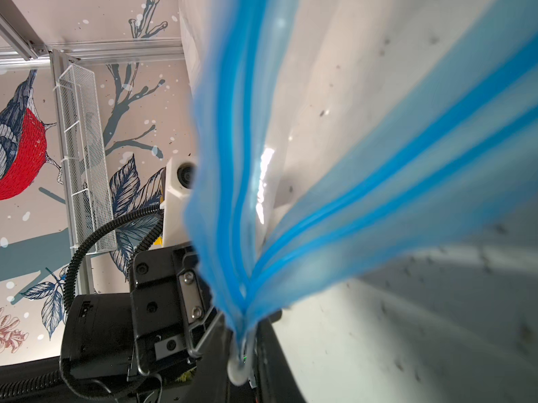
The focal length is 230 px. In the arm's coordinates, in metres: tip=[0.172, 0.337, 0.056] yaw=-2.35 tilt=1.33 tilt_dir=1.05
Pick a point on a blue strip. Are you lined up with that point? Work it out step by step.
Blue strip: pixel (473, 102)
Going straight down, the gripper lands at: (342, 299)
Offset right in the image ≈ 0.005 m
Offset up in the image ≈ 0.086 m
Image right, in the arm's axes = (cos(yaw), sin(yaw)) = (cos(-2.35), sin(-2.35)) = (-0.703, -0.711)
Image up, in the arm's axes = (-sin(yaw), cos(yaw)) = (0.711, -0.703)
Move = offset right * image right + offset up * image up = 0.005 * (-0.703, -0.711) + 0.086 * (0.711, -0.703) = (0.058, -0.064) m
Target = tip + move = (0.172, 0.337) + (0.058, -0.064) = (0.230, 0.273) m
Length of the move = sqrt(0.058^2 + (-0.064)^2) = 0.086 m
Lined up (within 0.02 m)? 0.086 >= 0.02, so no
